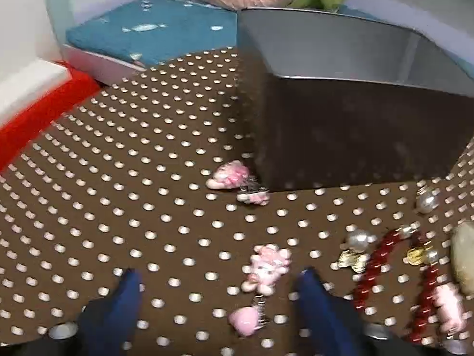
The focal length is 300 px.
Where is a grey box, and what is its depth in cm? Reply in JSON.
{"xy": [346, 99], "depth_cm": 11.0}
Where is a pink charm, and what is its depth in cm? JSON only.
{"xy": [231, 176], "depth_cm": 15.5}
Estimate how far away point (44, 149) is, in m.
0.18
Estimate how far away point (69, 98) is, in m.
0.94
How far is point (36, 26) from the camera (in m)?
0.93
